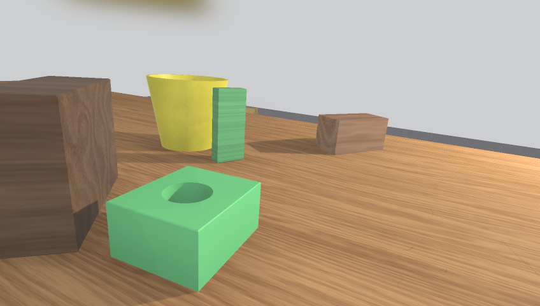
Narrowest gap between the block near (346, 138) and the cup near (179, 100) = 11.8 centimeters
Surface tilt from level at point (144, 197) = 0 deg
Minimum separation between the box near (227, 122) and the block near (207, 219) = 9.5 centimeters
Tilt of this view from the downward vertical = 73 deg
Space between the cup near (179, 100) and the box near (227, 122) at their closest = 2.1 centimeters
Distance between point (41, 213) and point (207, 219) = 8.3 centimeters
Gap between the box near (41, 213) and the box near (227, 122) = 9.0 centimeters
